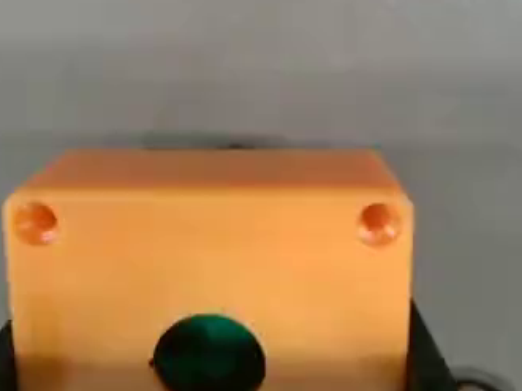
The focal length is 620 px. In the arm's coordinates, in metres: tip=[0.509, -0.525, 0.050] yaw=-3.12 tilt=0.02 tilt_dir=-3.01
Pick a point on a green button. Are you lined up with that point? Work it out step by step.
Green button: pixel (211, 360)
Spot straight below the gripper: (224, 312)
Offset right in the image ~ -0.001 m
Offset up in the image ~ 0.005 m (as if seen from straight overhead; perspective puts the point's pixel below the landing spot)
Image right, in the arm's axes = (cos(yaw), sin(yaw)) = (cos(-3.12), sin(-3.12)) = (-1.000, -0.022)
Image up, in the arm's axes = (-sin(yaw), cos(yaw)) = (0.022, -1.000)
Move = offset right * image right + offset up * image up = -0.001 * (-1.000, -0.022) + 0.005 * (0.022, -1.000) = (0.001, -0.005) m
Goal = tip + move = (0.509, -0.525) + (0.001, -0.005) = (0.510, -0.530) m
Length of the move = sqrt(0.001**2 + (-0.005)**2) = 0.005 m
Lined up (within 0.02 m)? 0.005 < 0.02, so yes
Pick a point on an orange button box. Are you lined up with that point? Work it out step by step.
Orange button box: pixel (208, 279)
Spot straight below the gripper: (224, 312)
Offset right in the image ~ -0.002 m
Offset up in the image ~ 0.022 m
Image right, in the arm's axes = (cos(yaw), sin(yaw)) = (cos(-3.12), sin(-3.12)) = (-1.000, -0.022)
Image up, in the arm's axes = (-sin(yaw), cos(yaw)) = (0.022, -1.000)
Move = offset right * image right + offset up * image up = -0.002 * (-1.000, -0.022) + 0.022 * (0.022, -1.000) = (0.002, -0.022) m
Goal = tip + move = (0.509, -0.525) + (0.002, -0.022) = (0.511, -0.547) m
Length of the move = sqrt(0.002**2 + (-0.022)**2) = 0.022 m
Lined up (within 0.02 m)? 0.022 >= 0.02, so no
